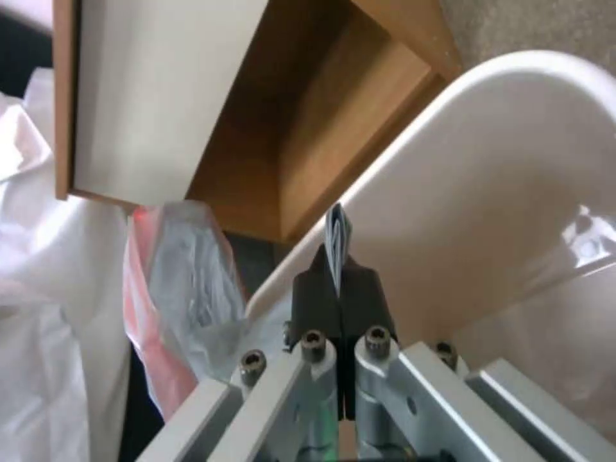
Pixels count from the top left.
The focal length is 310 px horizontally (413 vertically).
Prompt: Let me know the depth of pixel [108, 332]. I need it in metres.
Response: Pixel [108, 332] has a depth from the camera of 0.450 metres.

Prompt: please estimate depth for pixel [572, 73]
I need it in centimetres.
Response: The depth of pixel [572, 73] is 9.8 centimetres.

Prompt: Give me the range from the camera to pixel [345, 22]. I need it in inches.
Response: Pixel [345, 22] is at a depth of 21.0 inches.

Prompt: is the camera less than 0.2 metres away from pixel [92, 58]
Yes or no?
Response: no

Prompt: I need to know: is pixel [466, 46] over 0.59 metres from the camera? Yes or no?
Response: no

